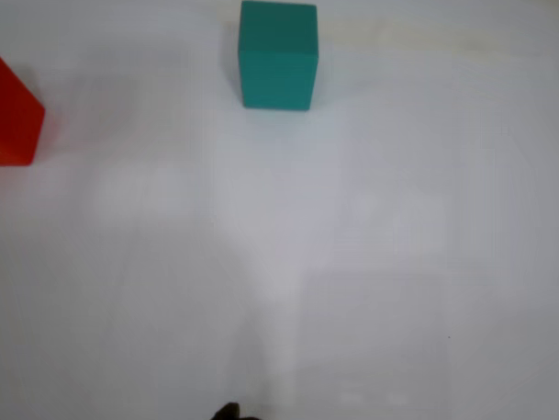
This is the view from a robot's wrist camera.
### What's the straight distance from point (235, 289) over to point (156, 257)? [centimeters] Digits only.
4.2

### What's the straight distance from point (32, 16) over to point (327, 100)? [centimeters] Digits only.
18.9

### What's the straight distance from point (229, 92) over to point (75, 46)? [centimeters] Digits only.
9.6

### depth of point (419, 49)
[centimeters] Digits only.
20.8

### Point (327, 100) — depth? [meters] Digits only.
0.191

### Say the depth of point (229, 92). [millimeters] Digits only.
185

